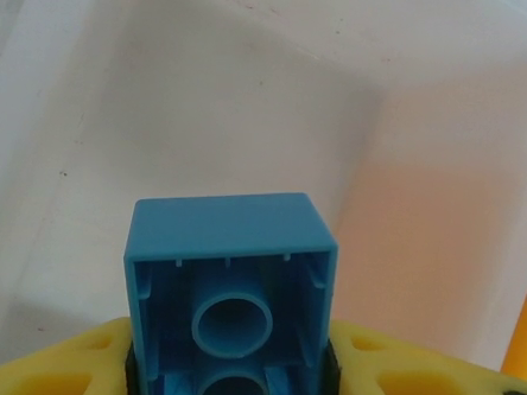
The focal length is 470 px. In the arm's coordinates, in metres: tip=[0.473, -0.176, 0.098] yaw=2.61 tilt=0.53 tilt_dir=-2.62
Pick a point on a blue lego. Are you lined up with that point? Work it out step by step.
Blue lego: at (233, 246)
Spot straight below the gripper: (232, 346)
Offset right in the picture ≈ -0.006 m
Offset up in the picture ≈ 0.024 m
Picture right, in the arm's axes = (cos(yaw), sin(yaw)) = (cos(2.61), sin(2.61)) = (-0.862, 0.507)
Picture up, in the arm's axes = (-sin(yaw), cos(yaw)) = (-0.507, -0.862)
Move = offset right × picture right + offset up × picture up = -0.006 × (-0.862, 0.507) + 0.024 × (-0.507, -0.862) = (-0.007, -0.024) m
Goal = tip + move = (0.473, -0.176) + (-0.007, -0.024) = (0.466, -0.200) m
Distance to move = √((-0.007)² + (-0.024)²) = 0.025 m
Lined up (within 0.02 m)? 0.025 ≥ 0.02, so no
